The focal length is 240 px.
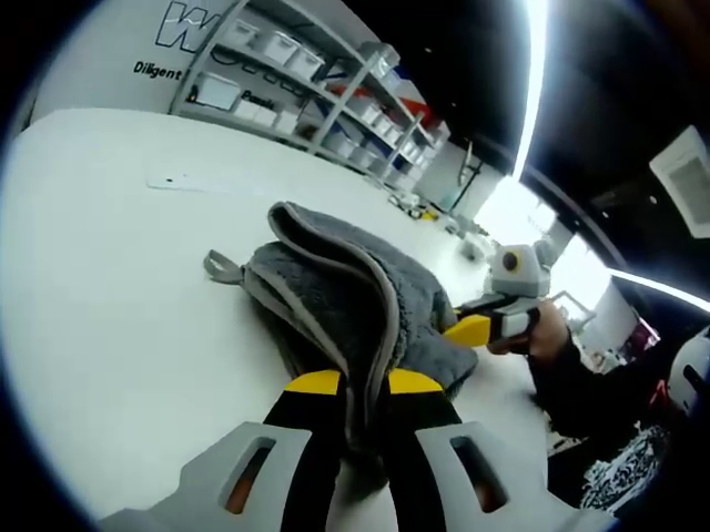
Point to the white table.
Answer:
(101, 299)

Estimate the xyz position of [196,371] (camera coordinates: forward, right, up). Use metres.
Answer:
(0.097, -0.090, -0.059)

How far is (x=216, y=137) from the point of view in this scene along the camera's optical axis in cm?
48.9

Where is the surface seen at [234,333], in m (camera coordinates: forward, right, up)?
(0.134, -0.082, -0.045)

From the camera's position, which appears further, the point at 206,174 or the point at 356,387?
the point at 206,174

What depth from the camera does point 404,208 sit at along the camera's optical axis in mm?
1088

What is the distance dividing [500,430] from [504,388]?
91 mm

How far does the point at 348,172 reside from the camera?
4.084 feet

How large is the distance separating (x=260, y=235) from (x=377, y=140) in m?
4.078

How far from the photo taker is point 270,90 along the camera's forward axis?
6.406 feet

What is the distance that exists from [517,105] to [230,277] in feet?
12.808

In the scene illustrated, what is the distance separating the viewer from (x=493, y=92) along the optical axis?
230.7 centimetres

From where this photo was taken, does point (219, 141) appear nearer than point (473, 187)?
Yes

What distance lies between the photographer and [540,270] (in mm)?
227

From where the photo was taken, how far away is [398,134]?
3209 millimetres

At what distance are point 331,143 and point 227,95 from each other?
63.22 inches

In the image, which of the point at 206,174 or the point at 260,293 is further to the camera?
the point at 206,174

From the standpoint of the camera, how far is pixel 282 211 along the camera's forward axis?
14.2 cm
